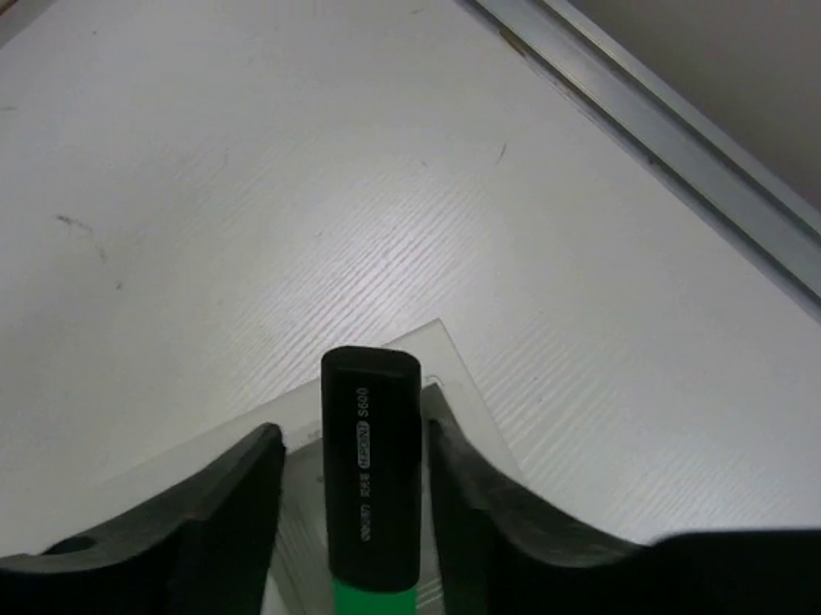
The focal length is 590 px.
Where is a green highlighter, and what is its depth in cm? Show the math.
Pixel: (370, 385)
Edges: (326, 501), (420, 501)
Size in the image = 420 − 326 = 94 px
Actual size ≈ 2.4 cm
Depth = focal length × actual size / size in the image = 590 × 2.4 / 94 = 15.1 cm
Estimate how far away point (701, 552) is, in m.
0.033
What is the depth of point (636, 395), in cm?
31.2
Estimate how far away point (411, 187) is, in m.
0.334
